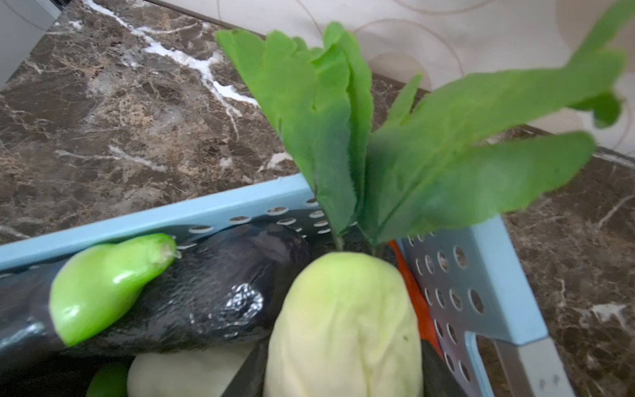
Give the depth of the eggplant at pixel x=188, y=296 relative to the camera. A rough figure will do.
The depth is 0.10 metres.
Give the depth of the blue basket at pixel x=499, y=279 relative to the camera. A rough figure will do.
The depth is 0.08 metres.
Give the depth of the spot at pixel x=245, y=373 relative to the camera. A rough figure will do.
The depth is 0.08 metres.
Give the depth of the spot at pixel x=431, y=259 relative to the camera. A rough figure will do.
The depth is 0.12 metres.
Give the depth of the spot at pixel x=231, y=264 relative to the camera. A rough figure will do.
The depth is 0.10 metres.
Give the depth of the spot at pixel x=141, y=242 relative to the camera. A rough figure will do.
The depth is 0.09 metres.
